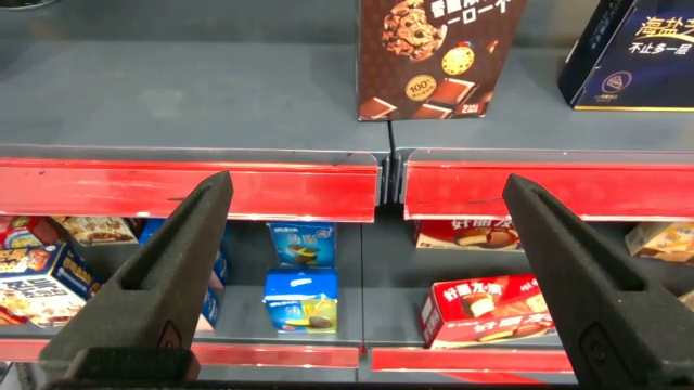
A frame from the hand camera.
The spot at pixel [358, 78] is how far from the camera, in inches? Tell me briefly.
I'd estimate 9.3 inches.
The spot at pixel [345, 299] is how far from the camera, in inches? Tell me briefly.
I'd estimate 24.3 inches.
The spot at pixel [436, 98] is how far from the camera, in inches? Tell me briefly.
I'd estimate 9.7 inches.
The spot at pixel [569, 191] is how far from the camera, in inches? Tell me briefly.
I'd estimate 9.6 inches.
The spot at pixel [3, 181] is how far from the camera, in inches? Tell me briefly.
I'd estimate 9.5 inches.
